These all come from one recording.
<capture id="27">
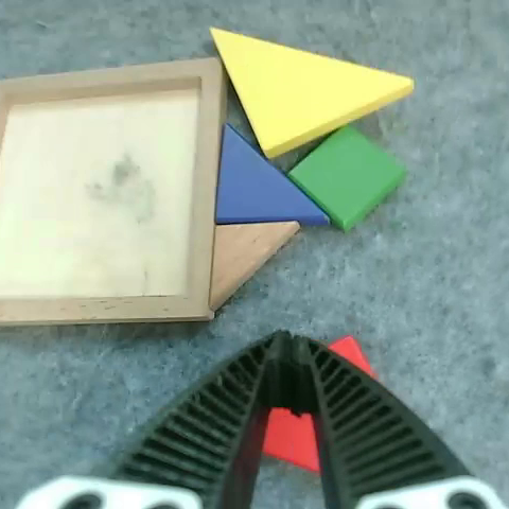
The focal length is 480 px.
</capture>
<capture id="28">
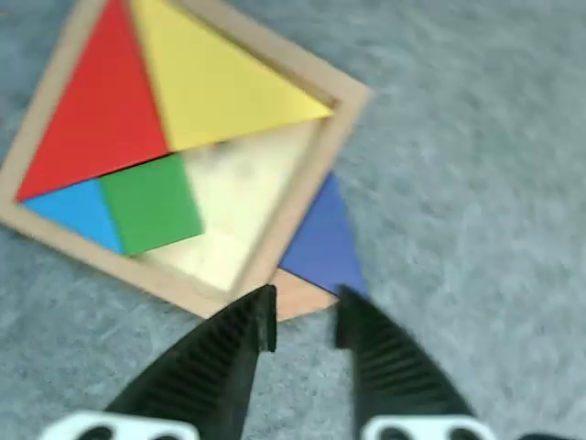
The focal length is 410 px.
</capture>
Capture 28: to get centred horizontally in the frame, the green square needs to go right.
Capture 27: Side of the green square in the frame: right.
